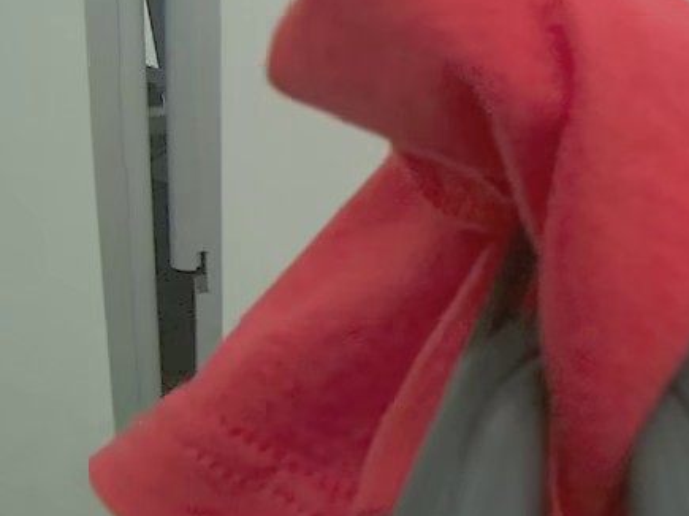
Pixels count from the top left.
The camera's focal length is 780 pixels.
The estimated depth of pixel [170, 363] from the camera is 675mm.
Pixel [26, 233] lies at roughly 596mm from the camera.
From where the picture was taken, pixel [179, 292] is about 651mm away.
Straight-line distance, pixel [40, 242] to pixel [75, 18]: 155mm.
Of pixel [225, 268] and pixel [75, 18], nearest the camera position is pixel [75, 18].
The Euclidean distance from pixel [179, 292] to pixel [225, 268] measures 37mm.
